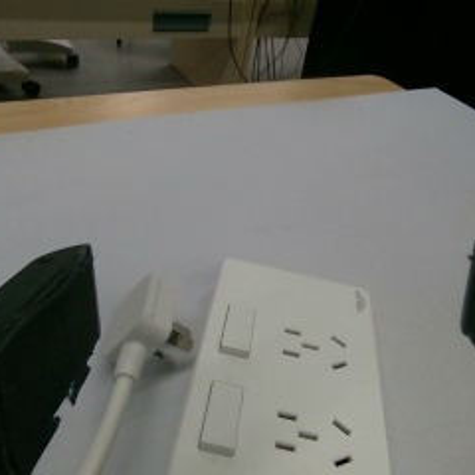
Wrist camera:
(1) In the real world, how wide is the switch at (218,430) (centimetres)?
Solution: 1.3 cm.
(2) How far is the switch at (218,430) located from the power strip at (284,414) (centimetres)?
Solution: 2.9 cm.
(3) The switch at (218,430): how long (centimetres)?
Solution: 2.8 cm.
